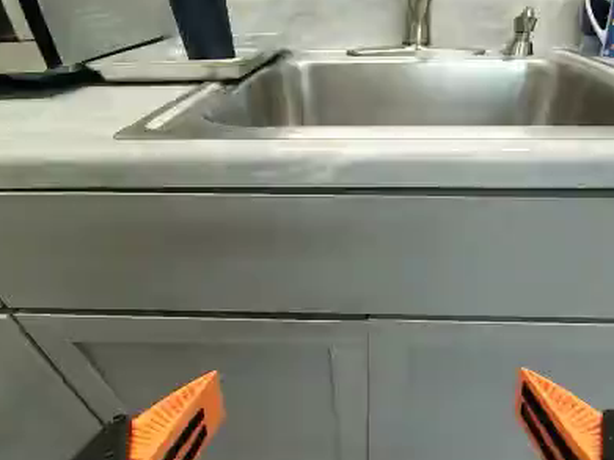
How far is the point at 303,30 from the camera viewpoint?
84.3cm

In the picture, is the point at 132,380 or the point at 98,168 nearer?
the point at 98,168

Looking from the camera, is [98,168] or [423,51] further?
[423,51]

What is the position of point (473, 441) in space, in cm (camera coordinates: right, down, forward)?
(29.2, 37.4, 58.0)

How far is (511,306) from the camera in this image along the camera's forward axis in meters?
0.40

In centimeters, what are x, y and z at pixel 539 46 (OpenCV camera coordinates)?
(46.5, -36.7, 75.9)

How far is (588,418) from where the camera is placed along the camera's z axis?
11.5 centimetres

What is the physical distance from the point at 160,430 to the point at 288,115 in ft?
2.09

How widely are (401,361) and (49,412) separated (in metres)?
0.61

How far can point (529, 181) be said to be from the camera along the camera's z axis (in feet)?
1.05

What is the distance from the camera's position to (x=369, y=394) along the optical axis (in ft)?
1.77

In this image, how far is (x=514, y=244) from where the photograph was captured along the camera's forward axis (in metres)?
0.36

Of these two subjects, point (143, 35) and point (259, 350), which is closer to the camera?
point (259, 350)

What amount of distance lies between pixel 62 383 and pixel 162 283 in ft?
1.05

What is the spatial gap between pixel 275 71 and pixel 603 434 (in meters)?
0.66

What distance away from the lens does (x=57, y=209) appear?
41.6 centimetres

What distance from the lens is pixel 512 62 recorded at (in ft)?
2.20
